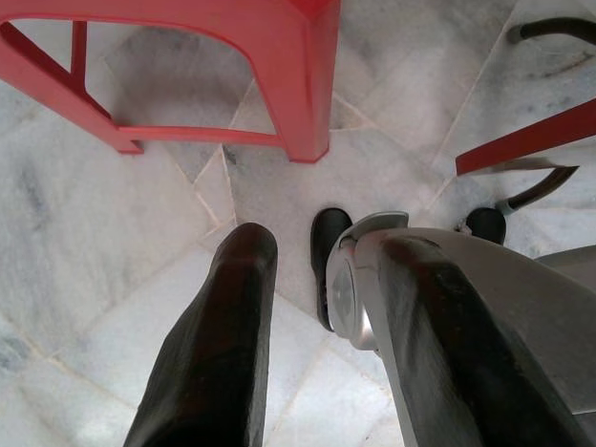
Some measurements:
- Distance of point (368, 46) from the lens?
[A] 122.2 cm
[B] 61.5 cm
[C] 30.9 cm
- B
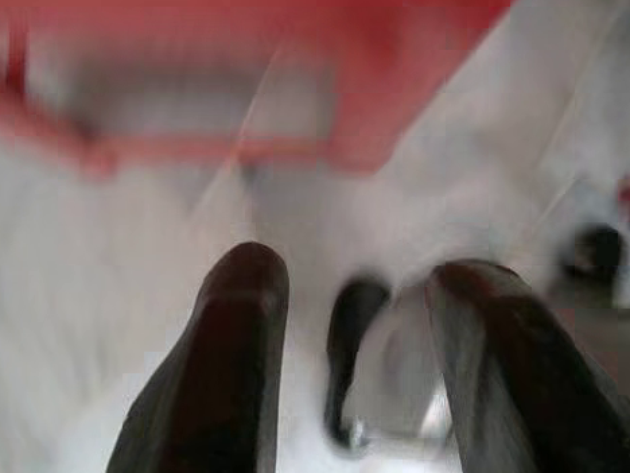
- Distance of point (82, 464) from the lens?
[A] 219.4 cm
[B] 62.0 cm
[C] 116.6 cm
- B
